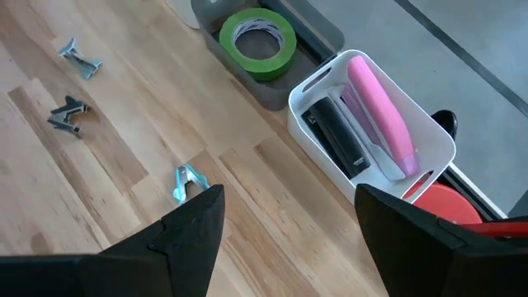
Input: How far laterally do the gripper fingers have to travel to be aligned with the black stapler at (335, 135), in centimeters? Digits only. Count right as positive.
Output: 8.1
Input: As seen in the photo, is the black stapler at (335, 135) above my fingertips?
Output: yes
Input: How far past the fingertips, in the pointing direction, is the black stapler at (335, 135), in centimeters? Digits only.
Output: 25.6
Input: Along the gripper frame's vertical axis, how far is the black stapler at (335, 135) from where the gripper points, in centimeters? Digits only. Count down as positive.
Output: 5.6
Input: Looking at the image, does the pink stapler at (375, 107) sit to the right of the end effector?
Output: yes
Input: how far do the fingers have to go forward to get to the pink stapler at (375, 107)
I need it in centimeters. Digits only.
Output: 25.2
